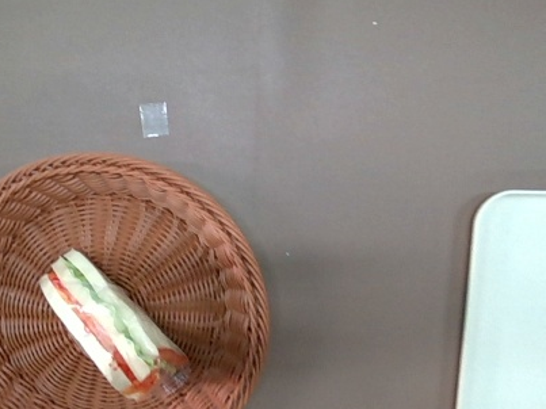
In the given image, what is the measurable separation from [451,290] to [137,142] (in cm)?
33.3

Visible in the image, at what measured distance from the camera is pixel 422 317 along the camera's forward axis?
52.5 centimetres

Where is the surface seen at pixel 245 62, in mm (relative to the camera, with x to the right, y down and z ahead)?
(-26, -128, 492)

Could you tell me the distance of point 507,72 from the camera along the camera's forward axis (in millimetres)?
517

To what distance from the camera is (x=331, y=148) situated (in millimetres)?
505

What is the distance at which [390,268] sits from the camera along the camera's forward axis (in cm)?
51.9

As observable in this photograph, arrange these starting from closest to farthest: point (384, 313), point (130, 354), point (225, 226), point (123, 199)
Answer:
1. point (130, 354)
2. point (225, 226)
3. point (123, 199)
4. point (384, 313)

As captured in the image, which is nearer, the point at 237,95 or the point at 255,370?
the point at 255,370

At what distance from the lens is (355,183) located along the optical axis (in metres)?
0.510

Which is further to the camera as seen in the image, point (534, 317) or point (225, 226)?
point (534, 317)

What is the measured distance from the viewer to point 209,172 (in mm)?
495

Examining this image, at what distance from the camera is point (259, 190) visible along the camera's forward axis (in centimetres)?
50.1

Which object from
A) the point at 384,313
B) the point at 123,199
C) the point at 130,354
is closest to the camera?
the point at 130,354

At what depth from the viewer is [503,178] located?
523mm

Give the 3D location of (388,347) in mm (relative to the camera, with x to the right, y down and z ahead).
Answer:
(113, 142, 524)

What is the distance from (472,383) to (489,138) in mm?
239

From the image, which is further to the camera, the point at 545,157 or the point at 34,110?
the point at 545,157

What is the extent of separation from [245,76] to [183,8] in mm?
82

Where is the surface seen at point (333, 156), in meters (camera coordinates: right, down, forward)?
(0.055, -0.044, 0.506)

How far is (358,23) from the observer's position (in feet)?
1.642

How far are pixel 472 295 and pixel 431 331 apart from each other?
0.167 feet

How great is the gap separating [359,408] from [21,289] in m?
0.353

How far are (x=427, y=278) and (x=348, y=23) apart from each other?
249 millimetres
